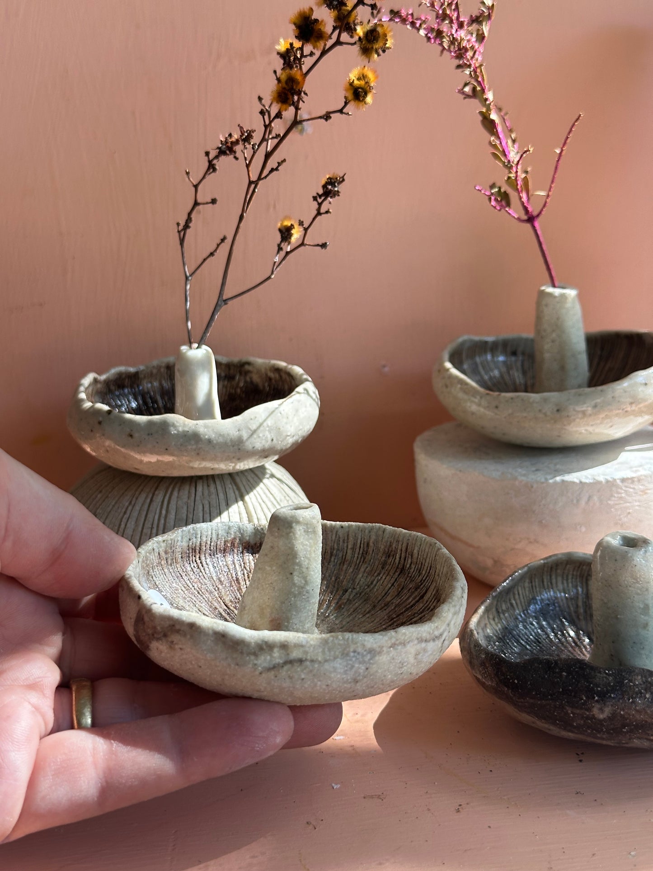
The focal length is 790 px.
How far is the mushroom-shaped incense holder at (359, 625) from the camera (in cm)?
22.6
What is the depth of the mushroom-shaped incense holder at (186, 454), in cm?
28.8
